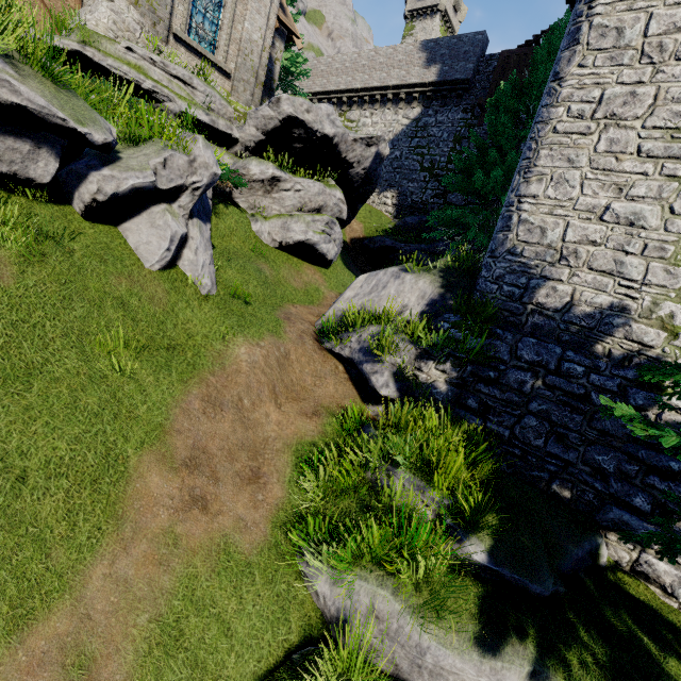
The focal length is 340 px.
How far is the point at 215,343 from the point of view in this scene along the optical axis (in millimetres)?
6699

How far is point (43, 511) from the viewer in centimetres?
361

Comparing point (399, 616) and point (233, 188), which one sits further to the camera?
point (233, 188)

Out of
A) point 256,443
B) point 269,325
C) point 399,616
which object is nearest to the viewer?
point 399,616

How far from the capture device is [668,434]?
356cm

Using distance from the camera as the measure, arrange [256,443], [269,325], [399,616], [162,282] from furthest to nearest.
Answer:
[269,325] > [162,282] > [256,443] > [399,616]

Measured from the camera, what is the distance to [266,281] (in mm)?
9953

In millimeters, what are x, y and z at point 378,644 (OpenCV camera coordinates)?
(464, 3729, 4180)

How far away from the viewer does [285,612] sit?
439cm

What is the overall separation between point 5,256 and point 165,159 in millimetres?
3140

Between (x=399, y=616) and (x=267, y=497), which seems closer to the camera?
(x=399, y=616)

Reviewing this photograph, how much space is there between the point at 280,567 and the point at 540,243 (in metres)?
7.51

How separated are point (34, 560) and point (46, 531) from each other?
25 cm

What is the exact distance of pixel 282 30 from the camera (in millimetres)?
18578

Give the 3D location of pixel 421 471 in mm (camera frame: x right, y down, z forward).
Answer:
(1315, 2123, 5500)

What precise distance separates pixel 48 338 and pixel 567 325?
8.78 meters

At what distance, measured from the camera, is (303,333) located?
28.3ft

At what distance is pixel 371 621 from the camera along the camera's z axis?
392 cm

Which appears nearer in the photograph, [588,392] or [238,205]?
[588,392]

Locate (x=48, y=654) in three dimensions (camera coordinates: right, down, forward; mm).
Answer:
(-2677, 2882, 3121)

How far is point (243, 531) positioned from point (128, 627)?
5.04 feet

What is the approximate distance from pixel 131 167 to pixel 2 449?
486 centimetres

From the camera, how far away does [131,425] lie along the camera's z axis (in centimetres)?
473
